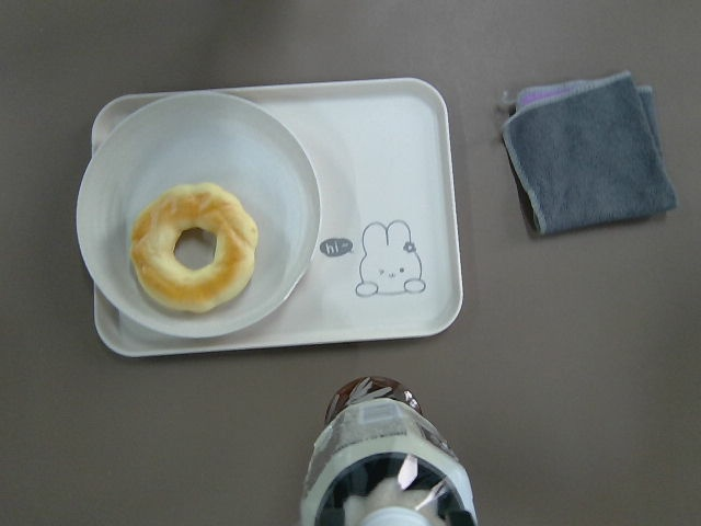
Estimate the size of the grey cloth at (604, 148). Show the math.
Actual span ≈ 12.8 cm
Opposite edges: (515, 169), (657, 136)
Span in pixels = sqrt((657 - 515)^2 + (169 - 136)^2) = 146 px
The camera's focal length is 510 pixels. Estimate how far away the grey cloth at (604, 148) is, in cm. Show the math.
Distance = focal length * actual span / span in pixels = 510 * 12.8 / 146 = 44.7 cm
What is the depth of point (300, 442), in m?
0.425
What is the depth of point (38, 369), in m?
0.429
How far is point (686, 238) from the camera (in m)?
0.444
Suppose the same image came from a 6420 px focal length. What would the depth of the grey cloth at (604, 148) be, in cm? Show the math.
Distance = focal length * actual span / span in pixels = 6420 * 12.8 / 146 = 562.8 cm
